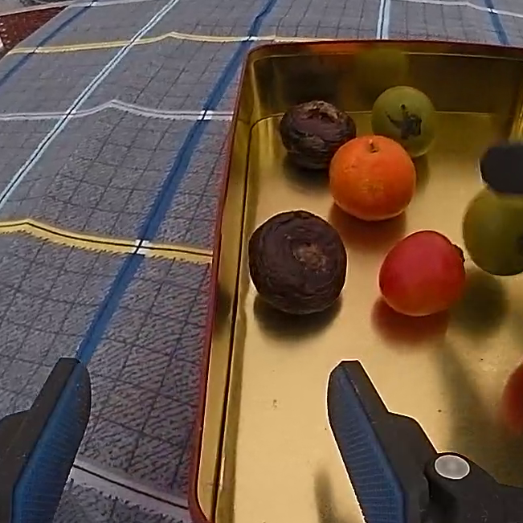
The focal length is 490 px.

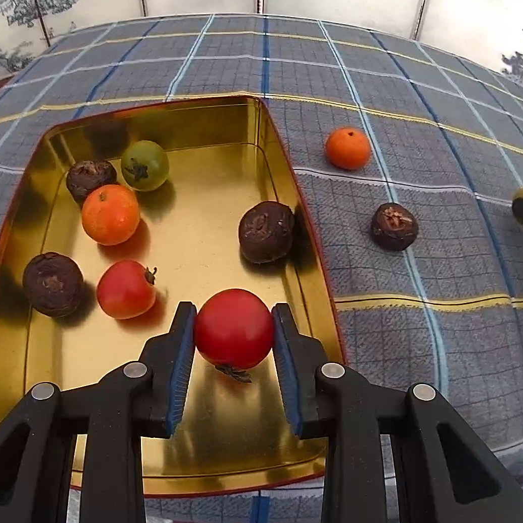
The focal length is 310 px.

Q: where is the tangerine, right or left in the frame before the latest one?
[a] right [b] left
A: a
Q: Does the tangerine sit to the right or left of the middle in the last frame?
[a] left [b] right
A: a
